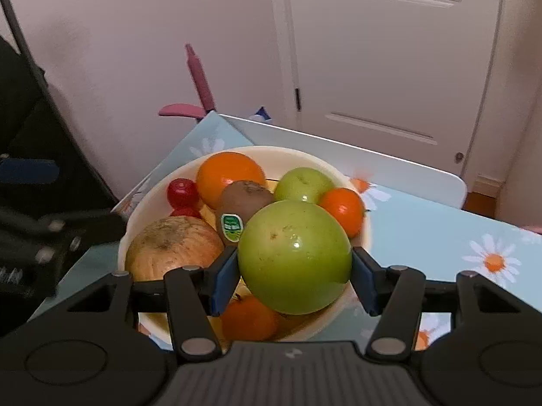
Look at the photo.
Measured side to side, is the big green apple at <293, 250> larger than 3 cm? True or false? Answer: true
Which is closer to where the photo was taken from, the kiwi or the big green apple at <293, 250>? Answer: big green apple
